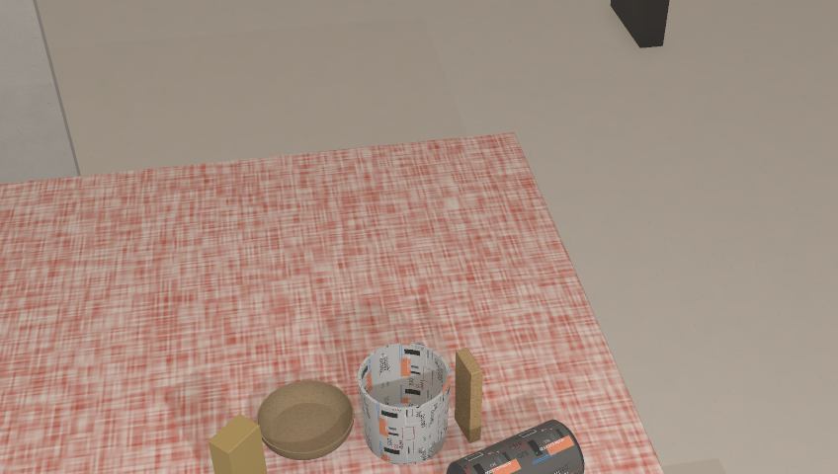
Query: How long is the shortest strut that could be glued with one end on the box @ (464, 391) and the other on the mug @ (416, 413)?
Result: Approximately 0.8 centimetres.
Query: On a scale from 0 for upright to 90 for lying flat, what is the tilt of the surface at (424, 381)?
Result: Approximately 3°.
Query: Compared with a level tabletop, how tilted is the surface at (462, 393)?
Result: Approximately 90°.
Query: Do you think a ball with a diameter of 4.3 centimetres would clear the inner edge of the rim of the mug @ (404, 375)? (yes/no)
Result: Yes.
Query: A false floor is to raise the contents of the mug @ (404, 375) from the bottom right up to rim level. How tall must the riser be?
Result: Approximately 8.3 centimetres.
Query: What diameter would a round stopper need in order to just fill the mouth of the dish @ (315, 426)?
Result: Approximately 9.9 centimetres.
